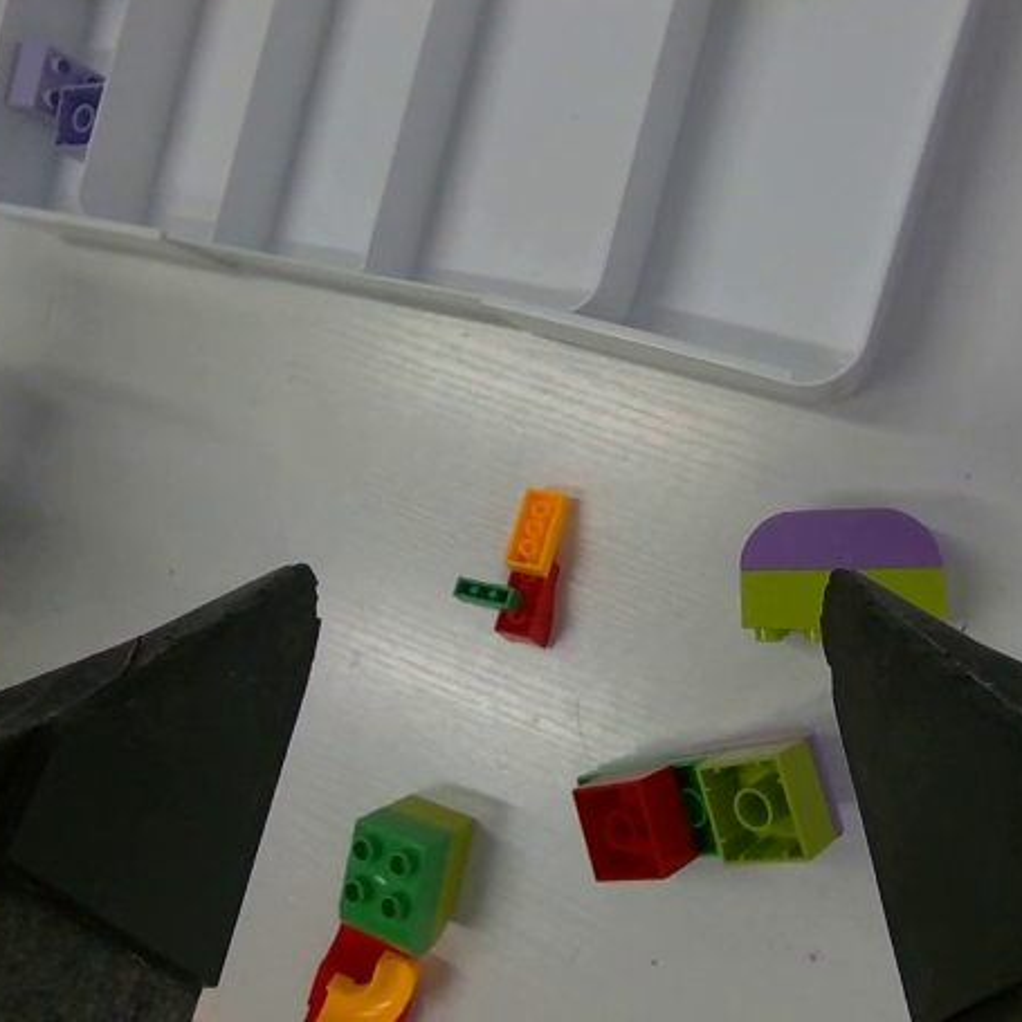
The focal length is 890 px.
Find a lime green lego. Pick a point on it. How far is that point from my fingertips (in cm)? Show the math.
Where the fingertips would meet: at (565, 587), depth: about 14.9 cm
Lime green lego: at (767, 798), depth: about 26.6 cm
Ahead = object depth - fingertip depth = 26.6 - 14.9 = 11.7 cm
Right of the fingertips: about 5.6 cm
Down from the fingertips: about 7.8 cm
Straight-line distance = sqrt(ahead^2 + right^2 + down^2) = sqrt(11.7^2 + 5.6^2 + 7.8^2) = 15.1 cm
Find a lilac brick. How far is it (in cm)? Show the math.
Pixel: (43, 73)
Edges: (42, 116), (64, 55)
Span in the image = sqrt((64 - 42)^2 + (116 - 55)^2) = 65 px
Actual span: about 3.1 cm
Distance from the camera = focal length * actual span / span in the image = 890 * 3.1 / 65 = 42.4 cm
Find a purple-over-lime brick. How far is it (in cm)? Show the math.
Pixel: (807, 537)
Edges: (746, 542), (932, 537)
Span in the image = sqrt((932 - 746)^2 + (542 - 537)^2) = 186 px
Actual span: about 5.8 cm
Distance from the camera = focal length * actual span / span in the image = 890 * 5.8 / 186 = 27.8 cm
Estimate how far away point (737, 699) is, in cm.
32.2
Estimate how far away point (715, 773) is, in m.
0.281
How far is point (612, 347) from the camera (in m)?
0.331
